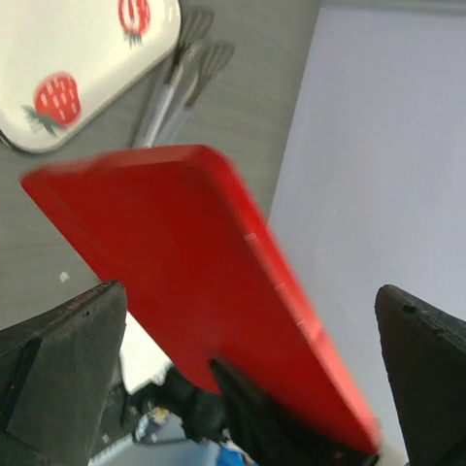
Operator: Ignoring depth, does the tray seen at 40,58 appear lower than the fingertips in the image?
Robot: No
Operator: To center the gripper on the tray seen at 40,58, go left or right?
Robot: Left
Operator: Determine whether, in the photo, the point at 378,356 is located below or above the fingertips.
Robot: Below
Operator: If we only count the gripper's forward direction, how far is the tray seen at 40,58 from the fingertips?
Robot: 28.4 centimetres
